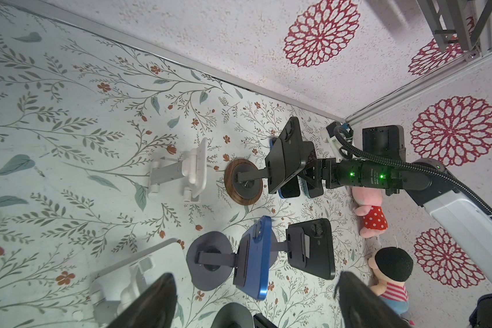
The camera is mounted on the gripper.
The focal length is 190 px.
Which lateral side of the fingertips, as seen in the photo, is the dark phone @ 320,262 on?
right

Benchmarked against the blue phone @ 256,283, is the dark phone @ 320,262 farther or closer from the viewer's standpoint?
farther

